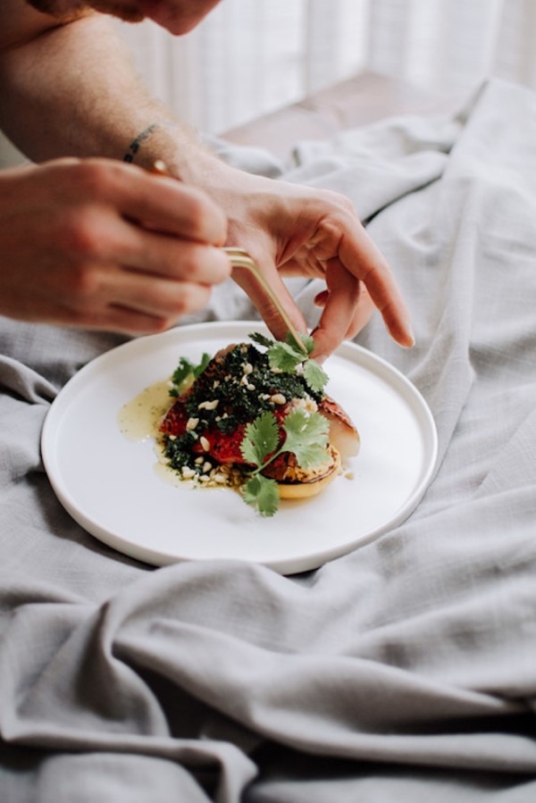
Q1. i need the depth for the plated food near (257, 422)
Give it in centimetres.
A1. Around 85.4 cm.

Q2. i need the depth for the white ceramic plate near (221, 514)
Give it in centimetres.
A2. Around 83.7 cm.

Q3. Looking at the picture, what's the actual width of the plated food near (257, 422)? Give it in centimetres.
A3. About 13.2 cm.

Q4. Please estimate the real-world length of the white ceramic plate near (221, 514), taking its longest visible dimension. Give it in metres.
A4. It's about 0.263 m long.

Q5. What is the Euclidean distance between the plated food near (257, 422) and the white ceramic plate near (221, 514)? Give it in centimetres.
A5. 6.7 cm or so.

